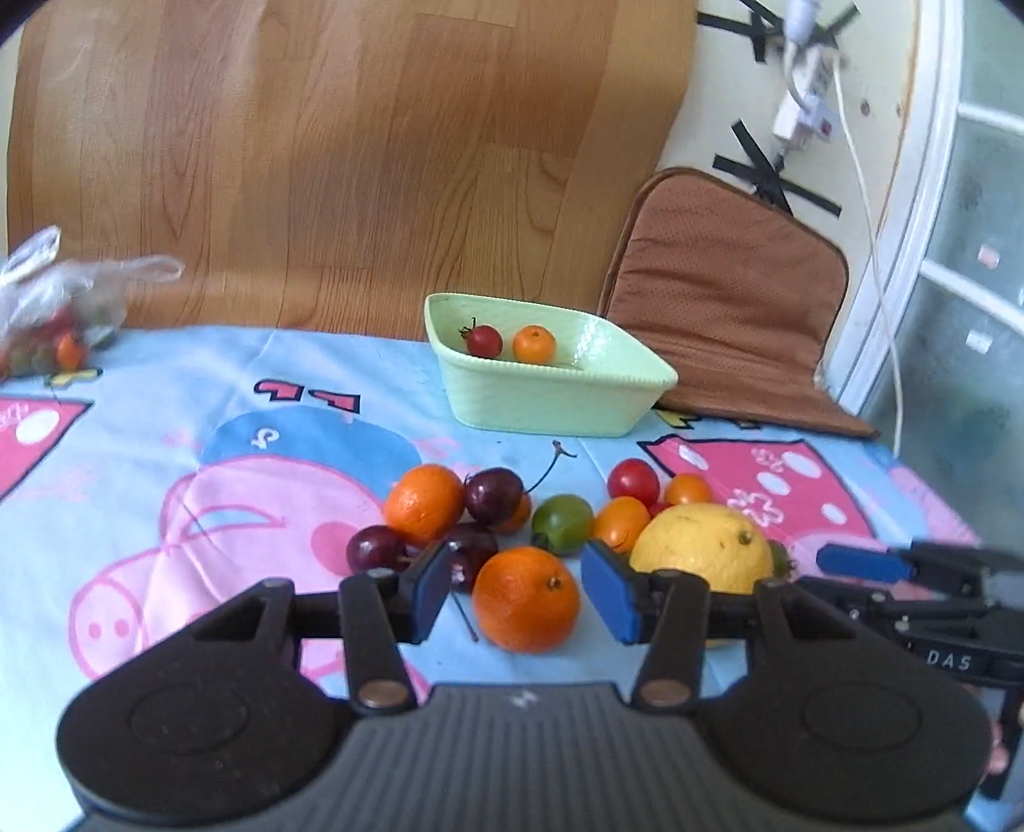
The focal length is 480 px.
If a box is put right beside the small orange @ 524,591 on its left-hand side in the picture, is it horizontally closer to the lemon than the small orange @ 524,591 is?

No.

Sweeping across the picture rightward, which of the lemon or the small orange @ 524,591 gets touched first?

The small orange.

